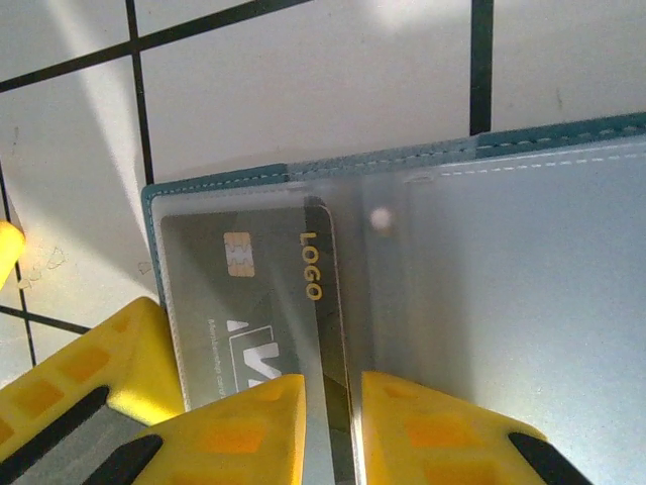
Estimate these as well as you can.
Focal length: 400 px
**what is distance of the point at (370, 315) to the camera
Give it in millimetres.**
93 mm.

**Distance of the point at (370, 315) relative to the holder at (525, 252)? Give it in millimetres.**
36 mm.

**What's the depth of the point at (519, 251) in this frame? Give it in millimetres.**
77 mm.

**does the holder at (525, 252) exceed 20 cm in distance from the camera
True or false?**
False.

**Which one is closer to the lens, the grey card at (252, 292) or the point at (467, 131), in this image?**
The point at (467, 131).

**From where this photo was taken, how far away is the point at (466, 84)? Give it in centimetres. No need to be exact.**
8 cm.

